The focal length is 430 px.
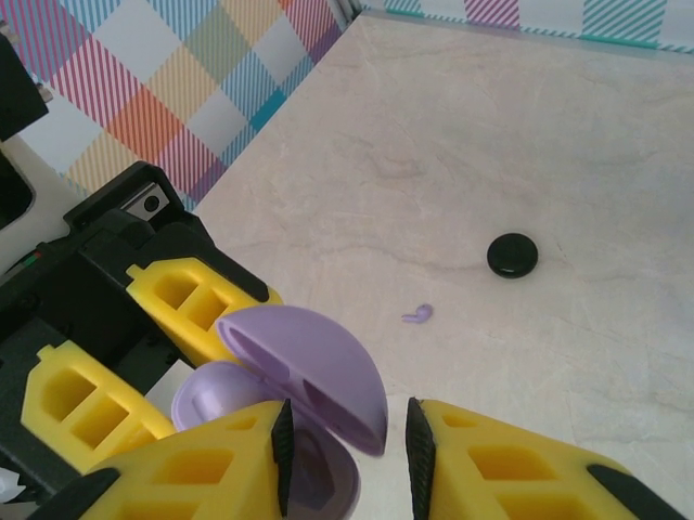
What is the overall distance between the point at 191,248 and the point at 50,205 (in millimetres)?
45

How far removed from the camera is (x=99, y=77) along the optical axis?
0.583 meters

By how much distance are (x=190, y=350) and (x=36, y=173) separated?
2.60 inches

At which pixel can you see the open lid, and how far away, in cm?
(316, 363), 8.7 cm

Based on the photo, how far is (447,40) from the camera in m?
0.639

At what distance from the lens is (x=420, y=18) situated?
69.7 centimetres

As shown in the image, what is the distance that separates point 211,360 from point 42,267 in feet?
0.184

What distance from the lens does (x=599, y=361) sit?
1.225 ft

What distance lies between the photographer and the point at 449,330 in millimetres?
442

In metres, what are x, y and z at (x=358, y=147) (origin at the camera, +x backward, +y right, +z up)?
(-0.613, 0.024, 0.164)

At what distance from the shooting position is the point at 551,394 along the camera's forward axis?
0.377 m

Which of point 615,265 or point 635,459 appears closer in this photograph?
point 635,459

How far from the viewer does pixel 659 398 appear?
1.130 feet

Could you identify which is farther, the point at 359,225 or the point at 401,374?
the point at 359,225

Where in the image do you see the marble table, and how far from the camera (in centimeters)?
[521, 130], 51.3 centimeters

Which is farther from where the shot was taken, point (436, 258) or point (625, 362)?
point (436, 258)

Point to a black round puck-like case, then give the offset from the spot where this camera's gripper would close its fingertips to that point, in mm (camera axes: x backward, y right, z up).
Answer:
(512, 257), offset (-337, 171, 39)

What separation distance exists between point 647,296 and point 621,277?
2.6 cm

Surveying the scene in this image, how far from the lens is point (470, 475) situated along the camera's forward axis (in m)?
0.060

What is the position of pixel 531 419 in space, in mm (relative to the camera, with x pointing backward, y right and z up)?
(-375, 168, -141)
